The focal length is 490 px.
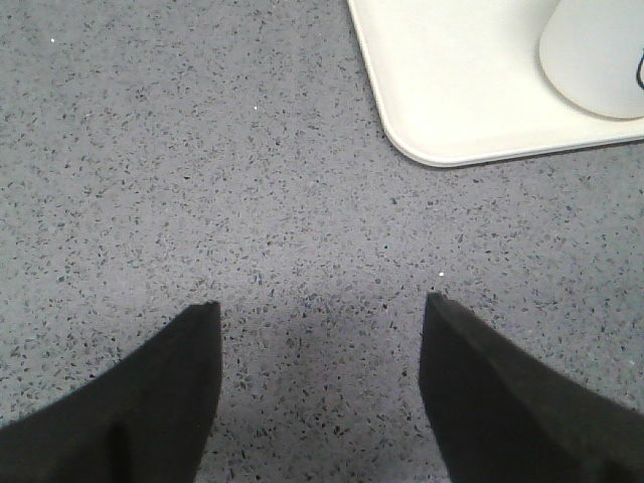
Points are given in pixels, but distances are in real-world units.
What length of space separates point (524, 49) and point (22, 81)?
31.3 centimetres

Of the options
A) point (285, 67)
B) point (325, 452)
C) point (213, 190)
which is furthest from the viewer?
point (285, 67)

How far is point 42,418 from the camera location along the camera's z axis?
0.070 m

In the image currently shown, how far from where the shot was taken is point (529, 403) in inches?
2.89

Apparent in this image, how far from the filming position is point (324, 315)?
0.803 ft

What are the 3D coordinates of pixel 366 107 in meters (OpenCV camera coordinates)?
(0.027, -0.068, 0.301)

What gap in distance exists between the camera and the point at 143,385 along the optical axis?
7.9cm

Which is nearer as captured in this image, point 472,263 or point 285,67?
point 472,263

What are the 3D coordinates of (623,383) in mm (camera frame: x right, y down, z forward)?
(145, 79, 239)

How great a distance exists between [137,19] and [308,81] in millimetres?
118

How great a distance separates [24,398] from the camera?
0.221m

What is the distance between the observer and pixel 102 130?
282mm

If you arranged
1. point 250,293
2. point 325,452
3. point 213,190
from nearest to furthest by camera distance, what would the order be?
point 325,452, point 250,293, point 213,190

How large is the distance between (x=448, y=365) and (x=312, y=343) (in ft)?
0.471

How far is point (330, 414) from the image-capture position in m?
0.226

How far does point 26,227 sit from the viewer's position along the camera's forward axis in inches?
10.04

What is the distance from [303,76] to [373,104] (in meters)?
0.047

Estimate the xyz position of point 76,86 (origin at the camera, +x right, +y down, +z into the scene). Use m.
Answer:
(-0.145, -0.079, 0.294)

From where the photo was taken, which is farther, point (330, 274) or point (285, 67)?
point (285, 67)

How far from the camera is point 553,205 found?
279 mm

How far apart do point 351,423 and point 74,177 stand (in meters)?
0.192

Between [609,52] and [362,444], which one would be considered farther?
[609,52]

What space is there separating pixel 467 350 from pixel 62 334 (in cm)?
20.7
